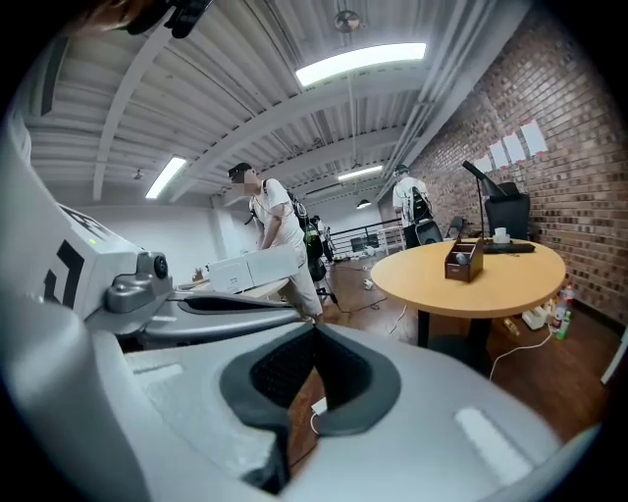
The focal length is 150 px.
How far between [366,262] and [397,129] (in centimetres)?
353.0

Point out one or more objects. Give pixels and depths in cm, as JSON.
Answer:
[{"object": "person", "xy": [276, 236], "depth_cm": 124.2}]

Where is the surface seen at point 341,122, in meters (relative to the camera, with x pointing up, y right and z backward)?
(2.476, 0.488, -2.341)

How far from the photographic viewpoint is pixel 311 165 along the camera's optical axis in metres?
3.252

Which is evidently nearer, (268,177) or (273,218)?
(273,218)

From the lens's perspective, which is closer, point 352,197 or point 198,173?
point 198,173

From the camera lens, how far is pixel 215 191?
147.16 inches

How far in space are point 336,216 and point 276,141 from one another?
10.837 feet

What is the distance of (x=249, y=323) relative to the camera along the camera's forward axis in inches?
3.26

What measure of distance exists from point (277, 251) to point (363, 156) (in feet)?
14.296

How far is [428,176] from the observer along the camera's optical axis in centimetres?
283.9

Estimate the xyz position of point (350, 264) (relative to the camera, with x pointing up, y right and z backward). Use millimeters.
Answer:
(-460, 1028, -4404)

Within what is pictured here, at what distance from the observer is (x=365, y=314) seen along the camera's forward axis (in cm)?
168.7

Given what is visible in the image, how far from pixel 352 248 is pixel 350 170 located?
2.718 m

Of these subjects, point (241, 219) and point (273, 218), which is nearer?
point (273, 218)

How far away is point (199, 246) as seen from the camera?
3.384 metres

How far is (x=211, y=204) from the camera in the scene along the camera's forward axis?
3916 millimetres

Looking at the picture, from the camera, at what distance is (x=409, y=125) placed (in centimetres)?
202.7
